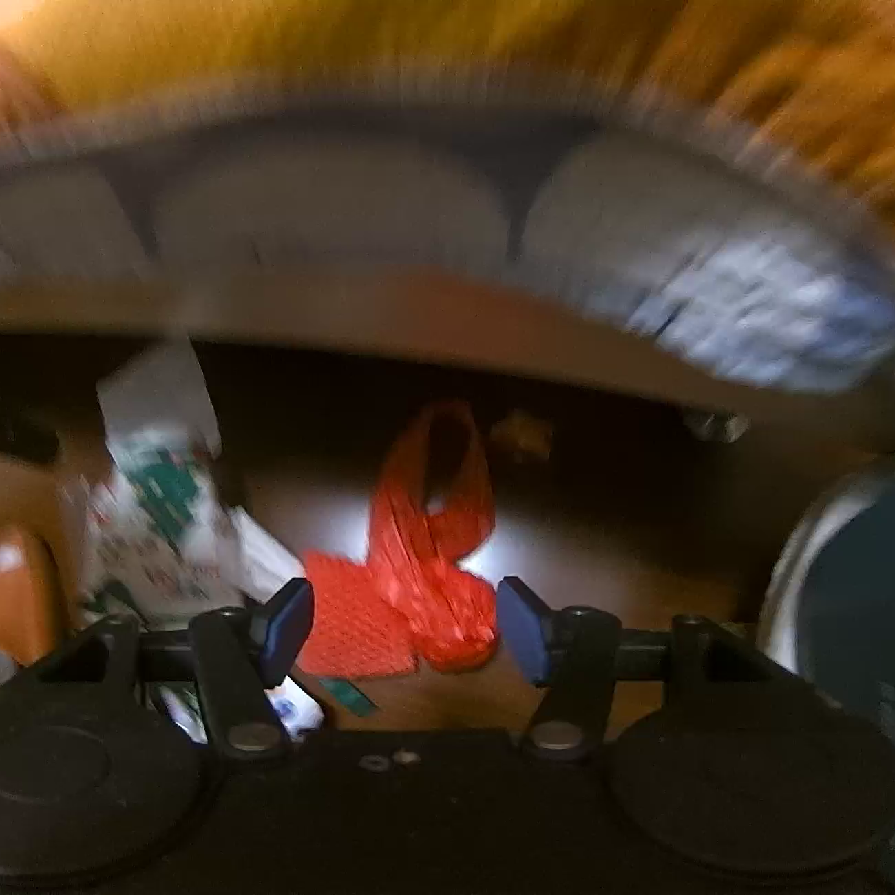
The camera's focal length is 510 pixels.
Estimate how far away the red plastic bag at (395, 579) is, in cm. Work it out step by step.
Physical size ≈ 17.0 cm
Opposite edges: (393, 445), (398, 672)
Size in the image = √((398 − 393)² + (672 − 445)²) = 227 px
Depth = focal length × physical size ÷ size in the image = 510 × 17.0 ÷ 227 = 38.2 cm
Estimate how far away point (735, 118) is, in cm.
7.8
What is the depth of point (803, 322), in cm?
11.6
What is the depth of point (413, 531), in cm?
35.3
